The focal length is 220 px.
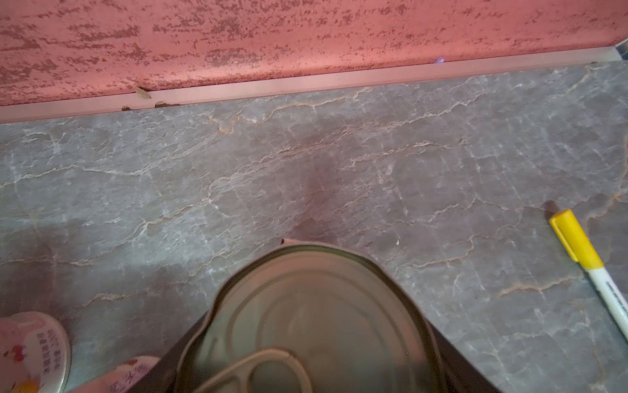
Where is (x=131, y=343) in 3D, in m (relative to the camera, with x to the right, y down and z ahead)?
(-0.126, 0.100, 0.156)

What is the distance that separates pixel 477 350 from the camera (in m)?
0.156

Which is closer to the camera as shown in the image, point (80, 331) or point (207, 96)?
point (80, 331)

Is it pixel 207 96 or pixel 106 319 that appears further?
pixel 207 96

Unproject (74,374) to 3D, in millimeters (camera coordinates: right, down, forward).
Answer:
(-161, 116, 150)

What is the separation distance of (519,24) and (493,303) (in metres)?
0.257

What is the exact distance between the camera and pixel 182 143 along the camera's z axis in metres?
0.201

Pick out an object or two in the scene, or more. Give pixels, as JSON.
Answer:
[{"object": "yellow-capped pen", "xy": [577, 245]}]

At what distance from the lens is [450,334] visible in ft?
0.520

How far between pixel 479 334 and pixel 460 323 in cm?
1.4

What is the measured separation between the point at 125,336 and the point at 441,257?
24.1cm

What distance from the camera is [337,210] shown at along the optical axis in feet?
0.603

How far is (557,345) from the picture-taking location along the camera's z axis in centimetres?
15.7

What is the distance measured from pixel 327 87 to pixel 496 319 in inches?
8.99

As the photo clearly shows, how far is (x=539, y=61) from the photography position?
0.778ft

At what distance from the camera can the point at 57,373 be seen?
0.145m

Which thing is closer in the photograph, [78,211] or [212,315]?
[212,315]

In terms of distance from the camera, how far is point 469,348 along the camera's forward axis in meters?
0.156
